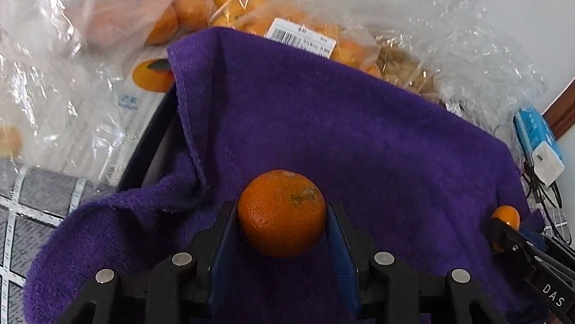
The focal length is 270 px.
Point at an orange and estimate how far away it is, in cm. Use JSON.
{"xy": [280, 210], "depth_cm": 10.3}
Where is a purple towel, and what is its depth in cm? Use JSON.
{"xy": [416, 177], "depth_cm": 19.2}
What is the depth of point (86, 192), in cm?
11.0
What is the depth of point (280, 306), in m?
0.110
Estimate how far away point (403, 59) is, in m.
0.245
